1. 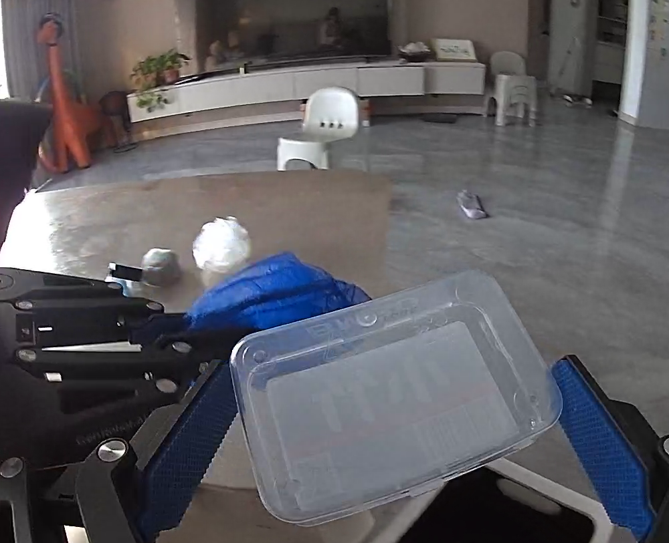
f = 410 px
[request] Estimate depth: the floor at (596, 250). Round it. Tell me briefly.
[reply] Looks like 1.2 meters.
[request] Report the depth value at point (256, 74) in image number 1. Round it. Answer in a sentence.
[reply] Its depth is about 2.7 meters.
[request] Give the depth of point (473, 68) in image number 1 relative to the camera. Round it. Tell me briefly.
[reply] About 2.5 meters from the camera.
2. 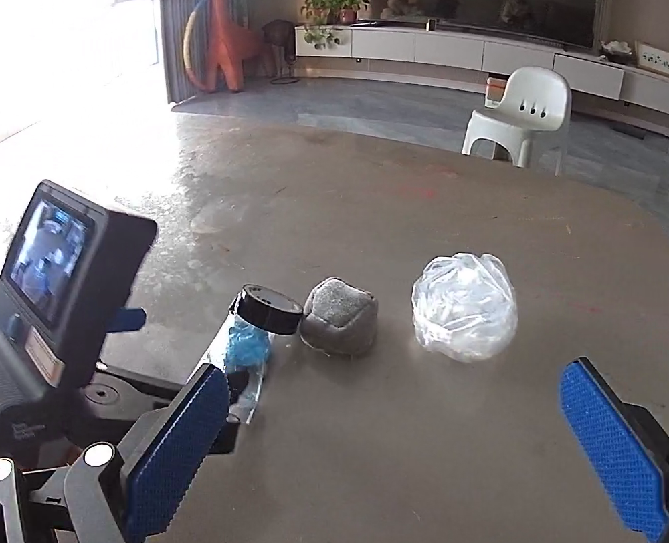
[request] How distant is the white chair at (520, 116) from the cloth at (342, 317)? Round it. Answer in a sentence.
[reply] I'd say 1.3 meters.
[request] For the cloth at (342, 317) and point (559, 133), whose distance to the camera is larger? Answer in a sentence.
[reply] Point (559, 133) is more distant.
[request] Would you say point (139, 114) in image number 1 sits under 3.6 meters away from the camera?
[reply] Yes
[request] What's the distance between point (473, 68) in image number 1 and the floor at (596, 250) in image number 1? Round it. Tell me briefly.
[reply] Straight line: 1.9 meters.
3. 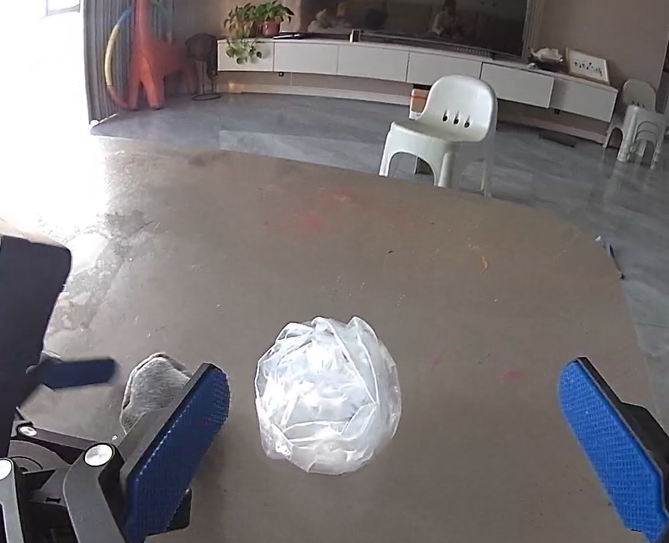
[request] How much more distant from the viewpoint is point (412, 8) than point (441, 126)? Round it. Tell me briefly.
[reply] 0.8 meters farther.
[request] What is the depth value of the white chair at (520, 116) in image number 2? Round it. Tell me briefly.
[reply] 1.3 meters, roughly.
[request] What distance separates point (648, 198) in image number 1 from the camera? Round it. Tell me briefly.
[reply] About 1.5 meters from the camera.
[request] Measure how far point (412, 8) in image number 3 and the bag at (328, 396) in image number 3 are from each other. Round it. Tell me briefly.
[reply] roughly 2.7 meters
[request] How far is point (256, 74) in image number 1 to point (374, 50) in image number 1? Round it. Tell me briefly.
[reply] approx 0.9 meters
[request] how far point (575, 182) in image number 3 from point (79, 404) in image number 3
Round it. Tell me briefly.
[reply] roughly 2.0 meters
